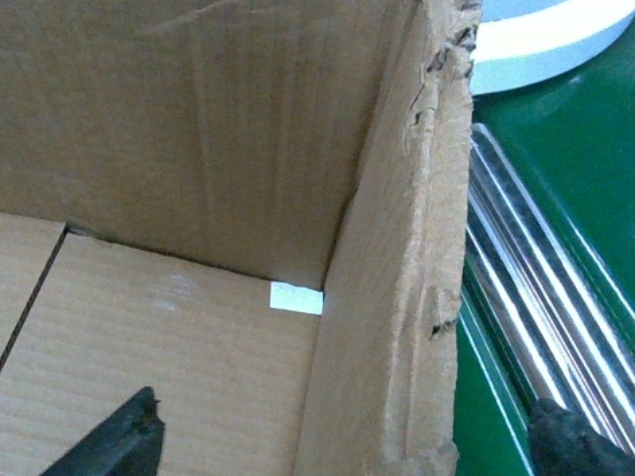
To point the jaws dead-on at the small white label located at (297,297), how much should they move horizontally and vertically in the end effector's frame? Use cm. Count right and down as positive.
[-0.9, 8.6]
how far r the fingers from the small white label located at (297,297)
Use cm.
19.9
